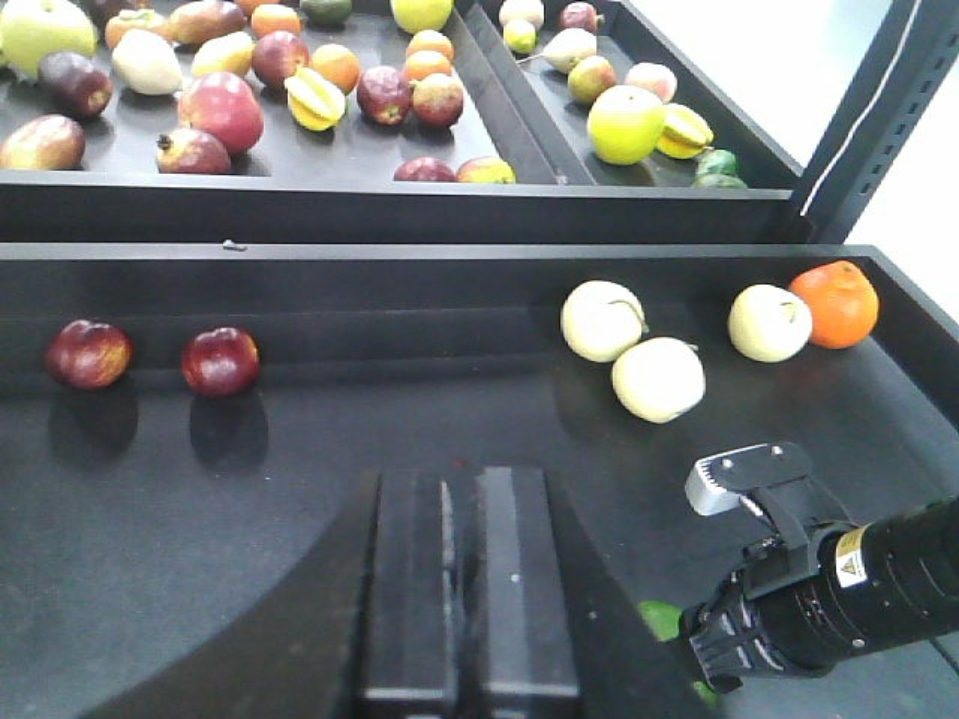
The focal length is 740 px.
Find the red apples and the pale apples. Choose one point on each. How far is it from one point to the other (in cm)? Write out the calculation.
Red apples: pixel (219, 361), depth ≈ 60.7 cm
Pale apples: pixel (603, 318), depth ≈ 71.1 cm
Offset across the image ≈ 33.6 cm
Depth offset = 71.1 - 60.7 = 10.4 cm
Total distance = √(offset across the image² + depth offset²) = √(33.6² + 10.4²) = 35.2 cm
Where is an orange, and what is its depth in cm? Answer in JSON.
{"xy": [838, 300], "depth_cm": 78.3}
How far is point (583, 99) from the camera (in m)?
1.179
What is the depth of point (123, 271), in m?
0.661
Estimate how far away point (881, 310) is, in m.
0.852
